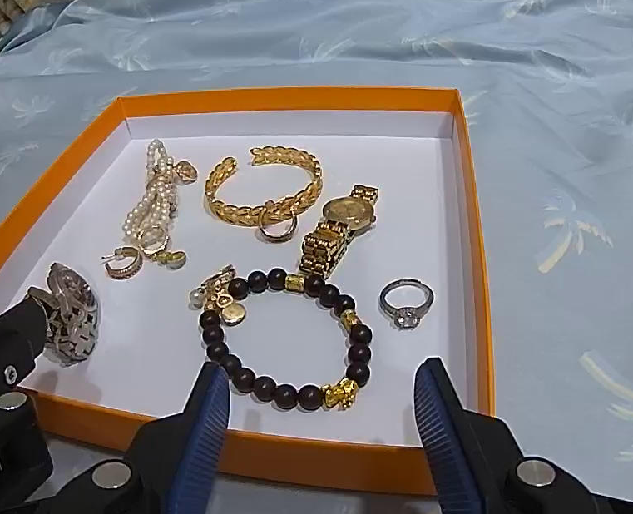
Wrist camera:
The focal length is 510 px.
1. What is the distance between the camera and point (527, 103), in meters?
0.302 meters.
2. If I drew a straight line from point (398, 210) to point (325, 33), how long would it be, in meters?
0.215 meters.
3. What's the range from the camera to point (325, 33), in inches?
15.0 inches.
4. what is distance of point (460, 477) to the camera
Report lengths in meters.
0.081 meters.
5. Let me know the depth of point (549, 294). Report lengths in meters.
0.191 meters.
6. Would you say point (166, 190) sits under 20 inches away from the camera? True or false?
True.
